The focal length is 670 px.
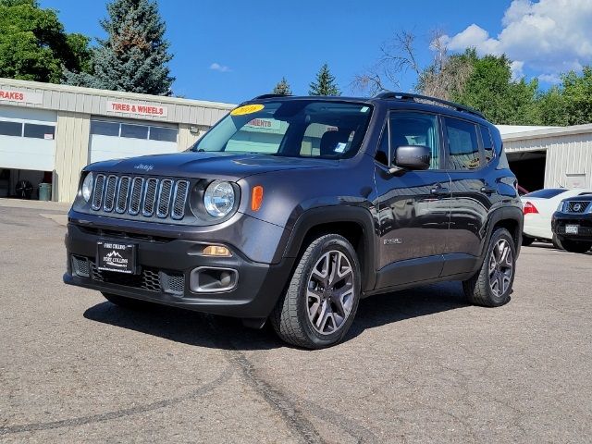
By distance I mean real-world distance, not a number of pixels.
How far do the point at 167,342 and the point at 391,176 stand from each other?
2.04 m

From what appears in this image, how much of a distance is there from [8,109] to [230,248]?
2494cm

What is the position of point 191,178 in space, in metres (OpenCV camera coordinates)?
(-0.64, -0.27, 4.14)

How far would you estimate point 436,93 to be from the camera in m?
45.6

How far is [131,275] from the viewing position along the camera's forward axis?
166 inches

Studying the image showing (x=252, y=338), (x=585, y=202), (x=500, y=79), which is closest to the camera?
(x=252, y=338)

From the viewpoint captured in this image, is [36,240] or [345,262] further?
[36,240]

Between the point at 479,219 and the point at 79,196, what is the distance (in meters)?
3.55

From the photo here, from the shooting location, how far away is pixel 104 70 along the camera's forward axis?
36.8 m

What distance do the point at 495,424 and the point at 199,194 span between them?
6.97ft

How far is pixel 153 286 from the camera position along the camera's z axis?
421 centimetres

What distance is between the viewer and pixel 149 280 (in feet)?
13.8

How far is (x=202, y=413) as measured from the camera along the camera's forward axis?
3152 millimetres

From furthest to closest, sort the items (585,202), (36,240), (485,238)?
(585,202), (36,240), (485,238)

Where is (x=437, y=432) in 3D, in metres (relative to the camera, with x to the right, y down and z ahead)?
(0.66, 0.98, 3.13)

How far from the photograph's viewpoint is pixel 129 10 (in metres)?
37.4

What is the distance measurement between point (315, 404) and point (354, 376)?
0.61 m

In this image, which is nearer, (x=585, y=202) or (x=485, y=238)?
(x=485, y=238)

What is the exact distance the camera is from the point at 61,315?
5.10 m

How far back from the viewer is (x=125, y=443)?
2.76 metres

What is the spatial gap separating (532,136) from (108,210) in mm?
25088

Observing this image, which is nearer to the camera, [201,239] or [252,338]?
[201,239]

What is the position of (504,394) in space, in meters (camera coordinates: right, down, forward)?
(1.18, 0.98, 3.79)
